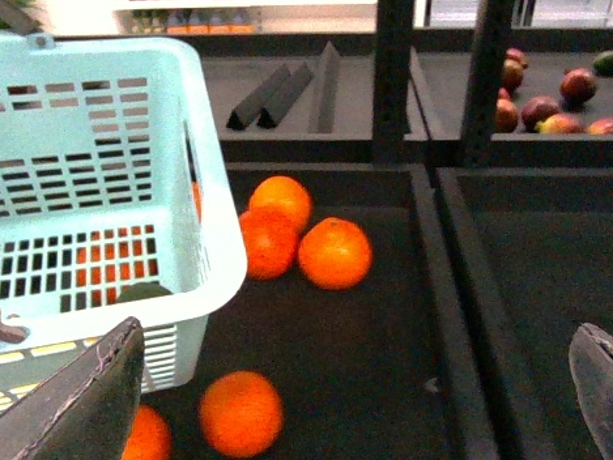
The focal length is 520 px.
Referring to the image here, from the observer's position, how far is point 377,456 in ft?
1.630

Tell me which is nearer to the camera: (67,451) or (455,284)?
(67,451)

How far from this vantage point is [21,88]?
18.01 inches

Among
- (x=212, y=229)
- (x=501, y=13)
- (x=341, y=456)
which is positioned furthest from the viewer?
(x=501, y=13)

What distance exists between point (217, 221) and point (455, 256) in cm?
40.0

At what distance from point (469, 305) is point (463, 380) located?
0.116 meters

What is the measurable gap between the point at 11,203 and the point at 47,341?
0.326 metres

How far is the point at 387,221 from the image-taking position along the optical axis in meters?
0.818

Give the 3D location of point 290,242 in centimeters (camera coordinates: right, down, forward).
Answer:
(-1.7, 1.4, 57.4)

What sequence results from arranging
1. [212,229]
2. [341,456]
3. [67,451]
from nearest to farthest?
[67,451]
[212,229]
[341,456]

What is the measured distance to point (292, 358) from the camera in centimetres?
56.0

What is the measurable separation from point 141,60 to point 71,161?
13.2 cm

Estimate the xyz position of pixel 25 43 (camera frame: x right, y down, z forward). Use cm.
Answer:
(-23.2, -15.4, 42.8)

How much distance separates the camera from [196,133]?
1.296ft

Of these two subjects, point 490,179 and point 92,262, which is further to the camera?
point 490,179

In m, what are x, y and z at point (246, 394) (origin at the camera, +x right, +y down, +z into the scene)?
(-0.052, 0.141, 0.450)

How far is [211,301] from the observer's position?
293 mm

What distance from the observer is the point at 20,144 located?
1.588 ft

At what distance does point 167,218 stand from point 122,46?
18.9 cm

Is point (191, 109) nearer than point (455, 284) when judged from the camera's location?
Yes

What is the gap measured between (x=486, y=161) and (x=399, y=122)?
167 mm

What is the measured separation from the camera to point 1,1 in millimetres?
393

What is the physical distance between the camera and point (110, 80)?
463 millimetres
